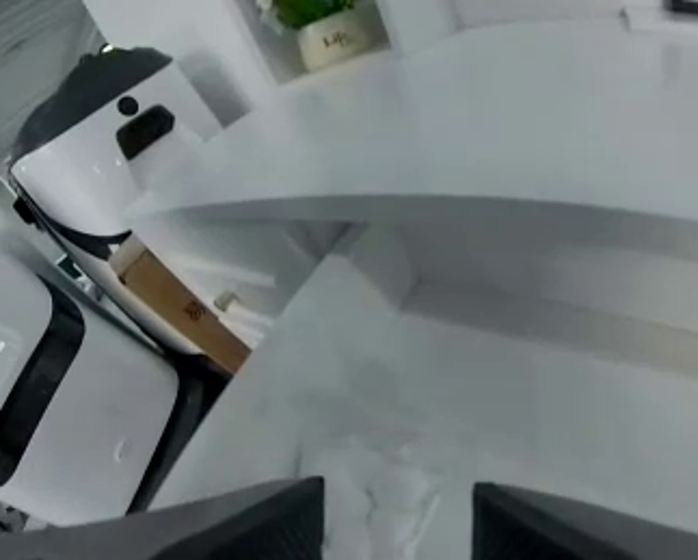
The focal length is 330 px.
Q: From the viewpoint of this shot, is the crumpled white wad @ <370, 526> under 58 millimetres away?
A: no
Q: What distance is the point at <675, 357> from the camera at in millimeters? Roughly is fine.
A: 134 millimetres
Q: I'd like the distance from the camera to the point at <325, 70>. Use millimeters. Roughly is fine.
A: 519 millimetres
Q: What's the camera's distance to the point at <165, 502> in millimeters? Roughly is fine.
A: 130 millimetres
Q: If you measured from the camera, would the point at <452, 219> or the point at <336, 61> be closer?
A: the point at <452, 219>
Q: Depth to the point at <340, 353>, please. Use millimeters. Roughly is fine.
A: 212 millimetres
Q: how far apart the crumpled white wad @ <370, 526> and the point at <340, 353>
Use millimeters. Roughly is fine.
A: 107 millimetres
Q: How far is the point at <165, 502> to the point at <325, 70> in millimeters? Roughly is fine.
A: 605 millimetres
